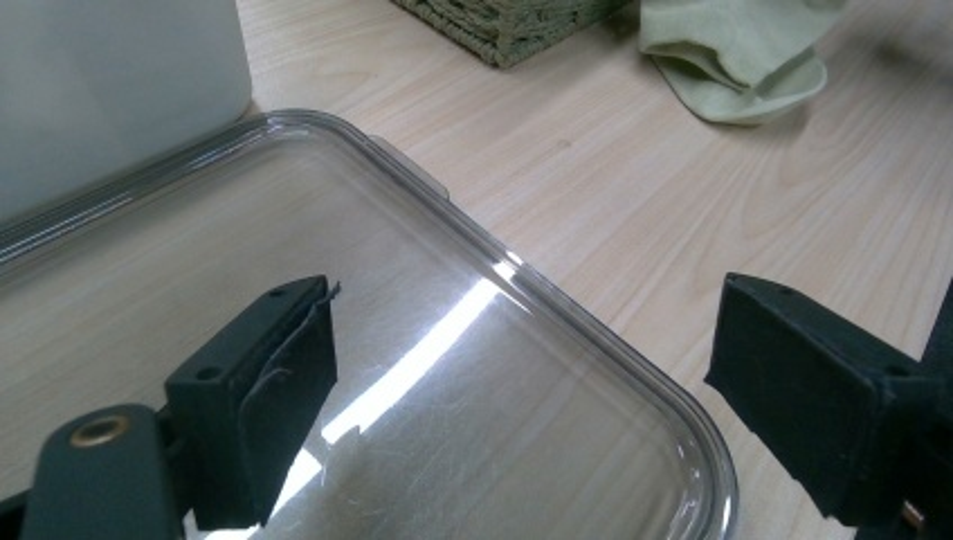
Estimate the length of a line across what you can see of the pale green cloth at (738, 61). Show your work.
Physical span: about 8.6 cm
Endpoints: (657, 61), (821, 61)
Apparent span = 821 - 657 = 164 px
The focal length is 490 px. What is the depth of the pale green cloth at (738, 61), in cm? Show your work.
Distance = focal length * physical span / apparent span = 490 * 8.6 / 164 = 25.7 cm
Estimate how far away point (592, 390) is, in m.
0.146
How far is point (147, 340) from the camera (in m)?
0.136
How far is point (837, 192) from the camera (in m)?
0.215
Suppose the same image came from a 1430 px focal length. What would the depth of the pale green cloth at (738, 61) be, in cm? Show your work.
Distance = focal length * physical span / apparent span = 1430 * 8.6 / 164 = 75.0 cm
